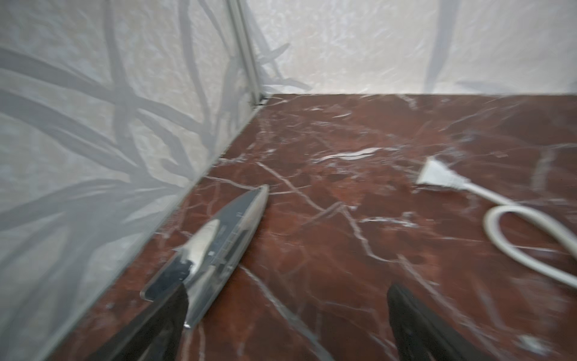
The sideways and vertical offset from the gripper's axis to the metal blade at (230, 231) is 0.06 meters to the left and 0.06 meters down.
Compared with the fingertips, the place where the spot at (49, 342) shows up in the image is lower.
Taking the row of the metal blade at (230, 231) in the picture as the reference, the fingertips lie below it.
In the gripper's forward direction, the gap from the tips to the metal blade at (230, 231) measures 0.12 meters.
